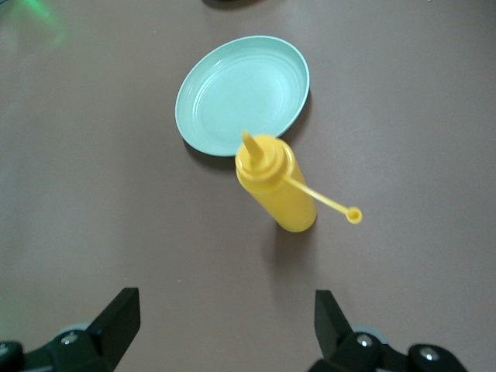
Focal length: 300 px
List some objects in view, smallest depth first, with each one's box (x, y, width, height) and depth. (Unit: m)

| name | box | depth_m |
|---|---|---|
| yellow squeeze bottle | [235, 133, 82, 99] | 0.213 |
| light blue plate | [175, 36, 134, 121] | 0.435 |

